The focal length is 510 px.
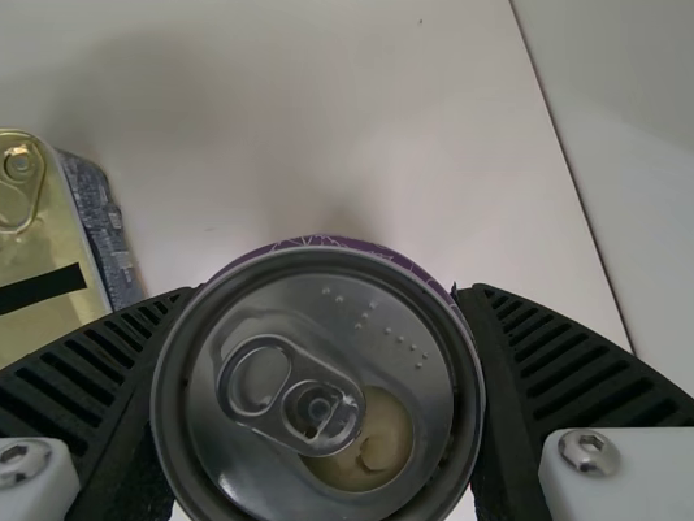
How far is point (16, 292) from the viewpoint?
0.193m

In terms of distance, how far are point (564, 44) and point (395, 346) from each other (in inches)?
7.21

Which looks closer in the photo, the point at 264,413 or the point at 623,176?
the point at 264,413

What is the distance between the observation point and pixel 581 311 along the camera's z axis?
0.789 ft

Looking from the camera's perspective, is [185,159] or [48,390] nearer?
[48,390]

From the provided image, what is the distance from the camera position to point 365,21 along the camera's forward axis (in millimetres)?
235

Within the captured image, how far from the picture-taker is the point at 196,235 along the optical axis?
23.8 cm

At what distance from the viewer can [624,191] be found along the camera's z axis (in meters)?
0.221

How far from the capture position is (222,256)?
238mm

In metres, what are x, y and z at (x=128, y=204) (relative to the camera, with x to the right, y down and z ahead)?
(-0.100, -0.025, 0.238)

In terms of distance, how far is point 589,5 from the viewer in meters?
0.190

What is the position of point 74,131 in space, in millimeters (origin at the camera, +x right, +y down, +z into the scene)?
(-123, -58, 236)

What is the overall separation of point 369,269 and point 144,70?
198mm

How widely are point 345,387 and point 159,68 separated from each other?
206 mm

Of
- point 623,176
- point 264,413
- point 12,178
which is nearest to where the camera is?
point 264,413

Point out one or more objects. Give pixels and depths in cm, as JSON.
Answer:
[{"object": "purple can", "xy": [319, 412], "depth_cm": 8.3}]

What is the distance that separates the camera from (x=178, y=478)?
0.271ft
